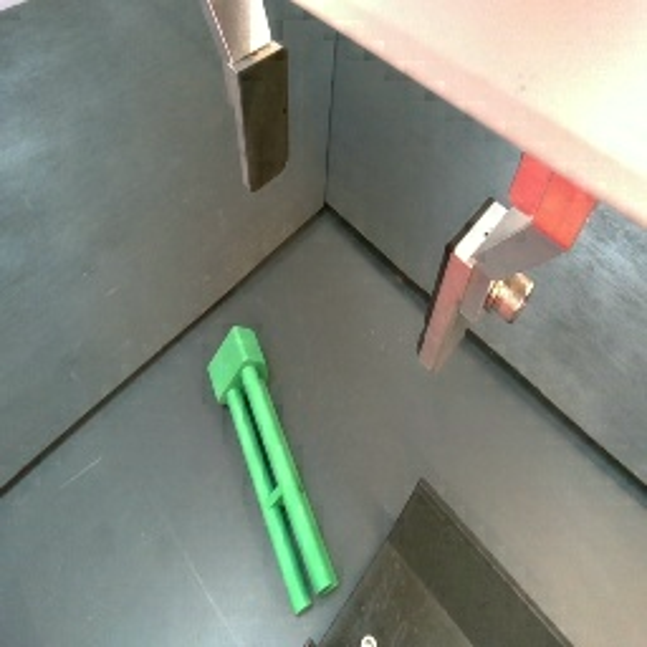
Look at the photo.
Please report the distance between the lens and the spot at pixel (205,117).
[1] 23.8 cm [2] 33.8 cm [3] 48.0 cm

2

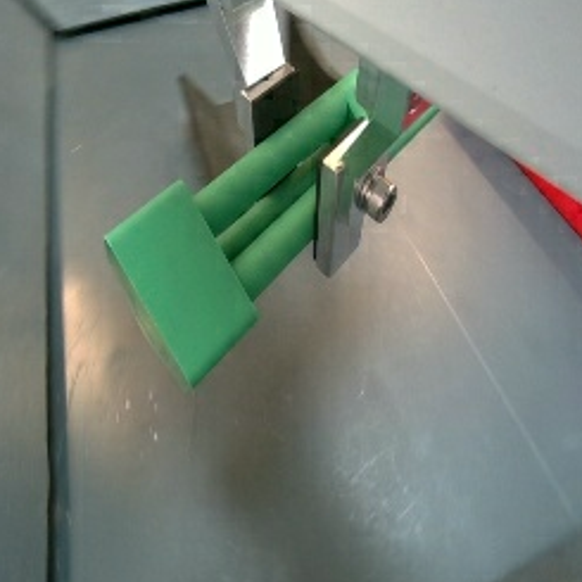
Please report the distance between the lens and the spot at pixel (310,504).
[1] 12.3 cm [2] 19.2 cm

2

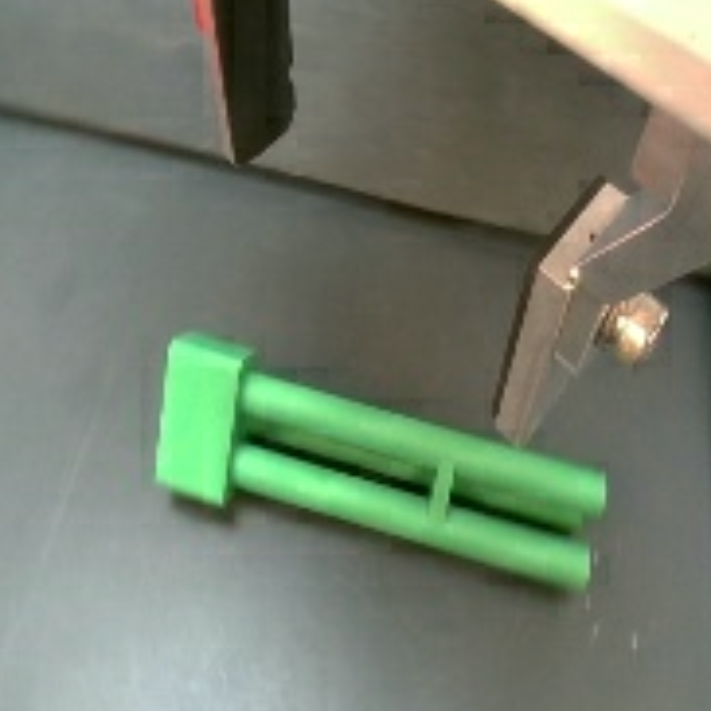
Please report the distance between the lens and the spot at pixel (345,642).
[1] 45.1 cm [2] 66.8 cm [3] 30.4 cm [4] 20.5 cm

4

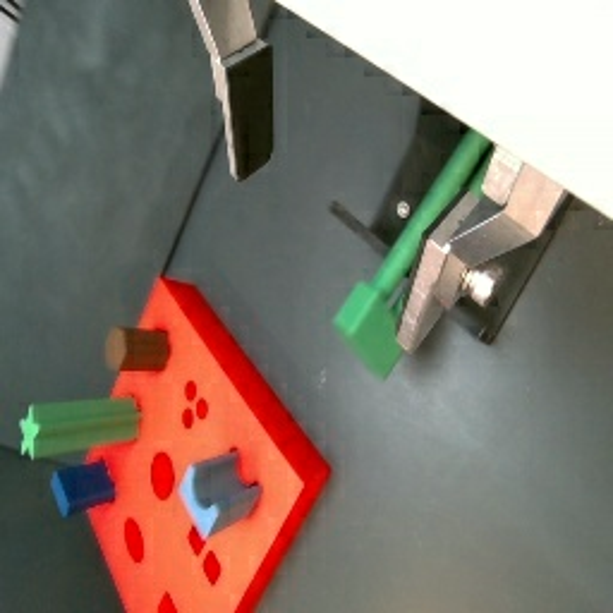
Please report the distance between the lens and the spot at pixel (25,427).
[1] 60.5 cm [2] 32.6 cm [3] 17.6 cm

2

